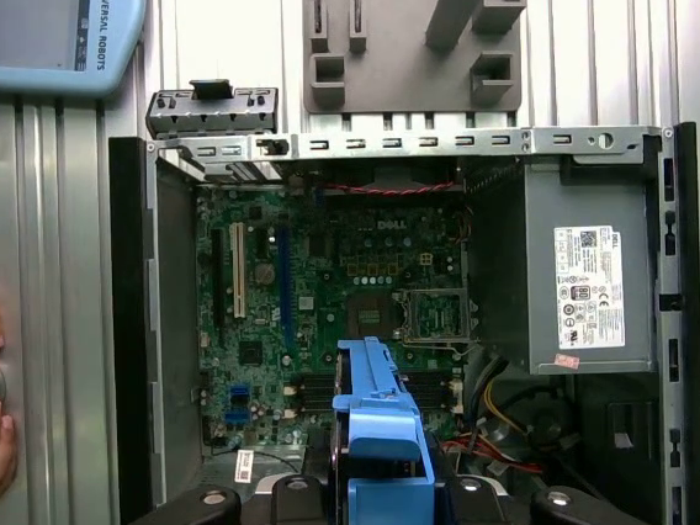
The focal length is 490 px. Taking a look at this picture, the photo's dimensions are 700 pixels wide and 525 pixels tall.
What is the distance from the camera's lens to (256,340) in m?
0.448

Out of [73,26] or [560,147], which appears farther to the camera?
[73,26]

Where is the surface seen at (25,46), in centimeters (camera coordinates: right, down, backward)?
(-29.6, -19.7, -43.5)

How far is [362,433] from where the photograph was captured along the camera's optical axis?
11.9 cm

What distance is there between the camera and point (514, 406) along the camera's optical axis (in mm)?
461

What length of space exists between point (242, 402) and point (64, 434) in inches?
7.28

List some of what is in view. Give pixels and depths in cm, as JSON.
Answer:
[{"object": "disk", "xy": [375, 417], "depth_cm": 12.6}]

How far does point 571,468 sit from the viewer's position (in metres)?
0.425

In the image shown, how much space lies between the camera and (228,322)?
447 mm

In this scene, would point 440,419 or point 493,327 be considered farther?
point 440,419

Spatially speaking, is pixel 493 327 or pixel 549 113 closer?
pixel 493 327

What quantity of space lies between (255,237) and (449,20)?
0.828 feet

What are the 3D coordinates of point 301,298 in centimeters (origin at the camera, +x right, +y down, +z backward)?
(-4.5, 3.3, -44.9)

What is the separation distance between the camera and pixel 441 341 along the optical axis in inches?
17.22

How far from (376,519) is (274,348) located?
34.3cm

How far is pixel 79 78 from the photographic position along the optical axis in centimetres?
43.2

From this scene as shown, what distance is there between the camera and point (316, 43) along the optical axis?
44.3 centimetres

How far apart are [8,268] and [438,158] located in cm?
42.5
